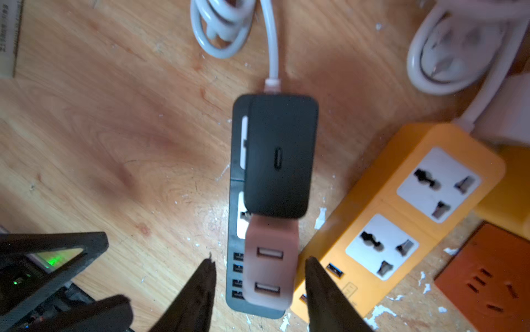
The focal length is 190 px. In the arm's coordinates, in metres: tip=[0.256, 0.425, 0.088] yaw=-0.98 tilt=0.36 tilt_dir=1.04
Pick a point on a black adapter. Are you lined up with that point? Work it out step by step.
Black adapter: at (280, 155)
Spot straight below the gripper: (263, 258)
Gap right in the picture ≈ 0.007 m
Gap up in the picture ≈ 0.053 m
Picture right, in the arm's axes = (cos(yaw), sin(yaw)) = (cos(-0.98), sin(-0.98)) = (0.557, -0.830)
Picture up, in the arm's axes = (-sin(yaw), cos(yaw)) = (0.830, 0.557)
Move = gap right × picture right + gap up × picture up = 0.007 × (0.557, -0.830) + 0.053 × (0.830, 0.557) = (0.048, 0.024) m
Target = tip + move = (0.256, 0.425) + (0.048, 0.024) = (0.304, 0.449) m
Length of the move = √(0.048² + 0.024²) = 0.054 m
Lined up (within 0.02 m)? 0.054 ≥ 0.02, so no
